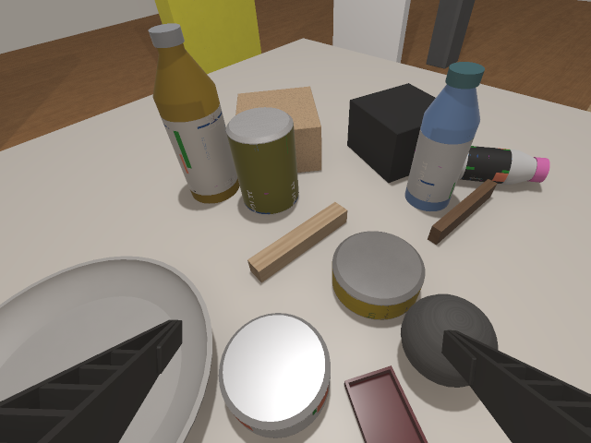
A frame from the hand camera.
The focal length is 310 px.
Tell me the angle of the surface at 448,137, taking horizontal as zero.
90 deg
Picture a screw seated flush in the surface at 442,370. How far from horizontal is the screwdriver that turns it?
20 deg
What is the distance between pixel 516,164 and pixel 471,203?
8cm
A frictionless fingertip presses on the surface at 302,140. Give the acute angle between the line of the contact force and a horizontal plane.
0 deg
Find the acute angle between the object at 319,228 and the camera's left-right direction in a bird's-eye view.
40 deg
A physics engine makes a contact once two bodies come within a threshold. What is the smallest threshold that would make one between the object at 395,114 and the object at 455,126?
2cm
